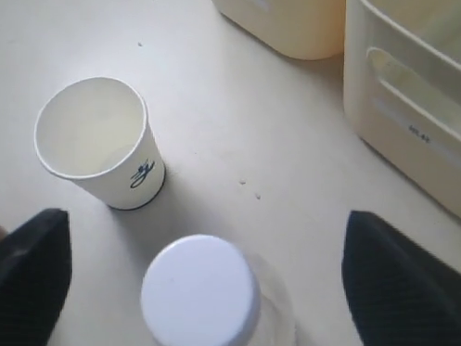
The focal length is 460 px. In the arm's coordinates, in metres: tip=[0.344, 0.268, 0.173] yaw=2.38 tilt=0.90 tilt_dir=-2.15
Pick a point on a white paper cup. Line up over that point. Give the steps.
White paper cup: at (95, 143)
Going straight down, the gripper lands at: (233, 273)
Error right in the image ≈ -0.126 m
Error up in the image ≈ 0.126 m
Image right, in the arm's axes = (cos(yaw), sin(yaw)) = (cos(2.38), sin(2.38)) = (-0.724, 0.690)
Image up, in the arm's axes = (-sin(yaw), cos(yaw)) = (-0.690, -0.724)
Move = error right × image right + error up × image up = -0.126 × (-0.724, 0.690) + 0.126 × (-0.690, -0.724) = (0.004, -0.178) m
Goal = tip + move = (0.344, 0.268) + (0.004, -0.178) = (0.348, 0.090) m
Distance to move = √(0.004² + (-0.178)²) = 0.178 m
Lined up before the move (within 0.02 m)? 0.178 ≥ 0.02, so no
